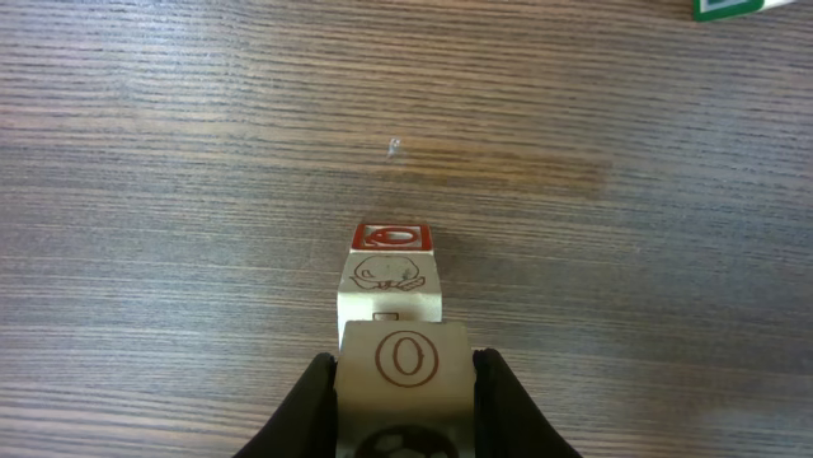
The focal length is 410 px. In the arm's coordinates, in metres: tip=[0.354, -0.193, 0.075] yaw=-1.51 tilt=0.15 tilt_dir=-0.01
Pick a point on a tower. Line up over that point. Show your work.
Tower: pixel (391, 272)
Where the gripper would land: (404, 375)
Offset right in the picture ≈ -0.003 m
Offset up in the picture ≈ 0.009 m
Picture right, in the arm's axes = (cos(yaw), sin(yaw)) = (cos(-1.51), sin(-1.51)) = (0.061, -0.998)
Picture up, in the arm's axes = (-sin(yaw), cos(yaw)) = (0.998, 0.061)
Move = offset right · picture right + offset up · picture up = -0.003 · (0.061, -0.998) + 0.009 · (0.998, 0.061) = (0.009, 0.004) m
New position = tip + move = (0.354, -0.193) + (0.009, 0.004) = (0.363, -0.189) m
Length of the move = √(0.009² + 0.004²) = 0.010 m
Lined up to begin with (within 0.02 m)? 0.010 < 0.02, so yes
